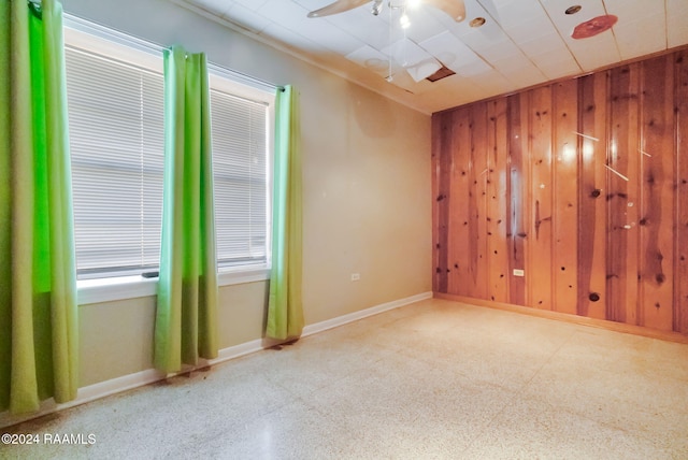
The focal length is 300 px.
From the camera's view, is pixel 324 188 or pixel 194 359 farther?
pixel 324 188

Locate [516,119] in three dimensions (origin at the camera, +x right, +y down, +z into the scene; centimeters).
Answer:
(222, -142, 387)

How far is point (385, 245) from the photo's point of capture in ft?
13.0

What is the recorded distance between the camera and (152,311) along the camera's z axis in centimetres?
217

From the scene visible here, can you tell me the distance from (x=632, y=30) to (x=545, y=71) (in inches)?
31.1

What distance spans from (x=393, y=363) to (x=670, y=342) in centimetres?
277

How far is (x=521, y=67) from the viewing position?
3238 mm

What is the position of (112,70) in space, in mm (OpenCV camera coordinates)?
(-1605, -1106, 2088)

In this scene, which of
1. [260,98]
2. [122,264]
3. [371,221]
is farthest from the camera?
[371,221]

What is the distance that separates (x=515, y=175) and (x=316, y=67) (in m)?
2.80

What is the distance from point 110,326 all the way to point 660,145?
502 centimetres

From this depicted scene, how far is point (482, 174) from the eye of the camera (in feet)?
13.7

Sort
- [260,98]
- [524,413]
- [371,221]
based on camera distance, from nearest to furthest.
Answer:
[524,413], [260,98], [371,221]

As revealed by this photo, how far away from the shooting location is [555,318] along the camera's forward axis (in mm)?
3588

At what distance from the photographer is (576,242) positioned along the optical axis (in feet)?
11.3

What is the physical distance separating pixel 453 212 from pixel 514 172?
95 cm

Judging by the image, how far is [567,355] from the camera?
261 cm

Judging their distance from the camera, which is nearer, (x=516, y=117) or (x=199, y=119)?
(x=199, y=119)

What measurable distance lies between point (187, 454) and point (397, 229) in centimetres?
322

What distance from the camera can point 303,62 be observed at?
3.04 meters

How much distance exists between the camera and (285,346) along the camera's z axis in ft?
9.21

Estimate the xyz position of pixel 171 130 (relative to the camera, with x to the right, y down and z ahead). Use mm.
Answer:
(-1212, -698, 2117)

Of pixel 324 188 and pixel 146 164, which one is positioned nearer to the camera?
pixel 146 164
